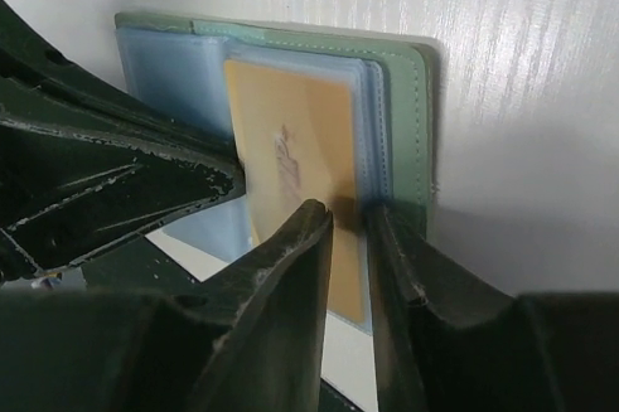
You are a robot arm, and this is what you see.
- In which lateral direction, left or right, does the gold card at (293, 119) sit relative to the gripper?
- Left
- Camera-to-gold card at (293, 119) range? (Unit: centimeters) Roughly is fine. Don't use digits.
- Sixteen centimetres
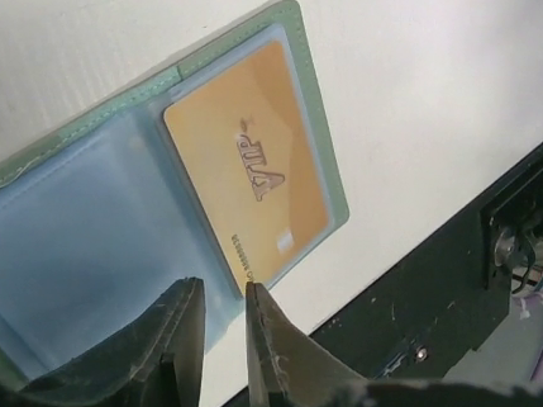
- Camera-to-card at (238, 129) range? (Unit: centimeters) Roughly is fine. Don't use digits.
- Eighteen centimetres
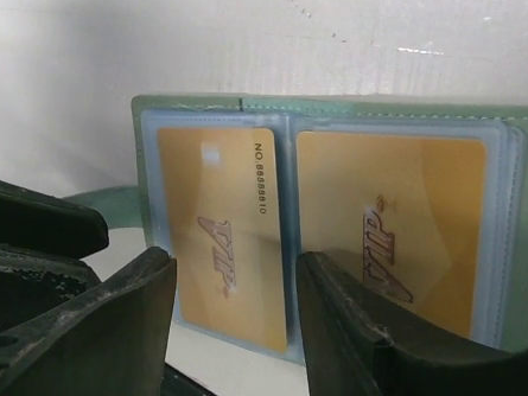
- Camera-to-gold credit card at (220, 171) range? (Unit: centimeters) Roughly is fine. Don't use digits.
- Seventeen centimetres
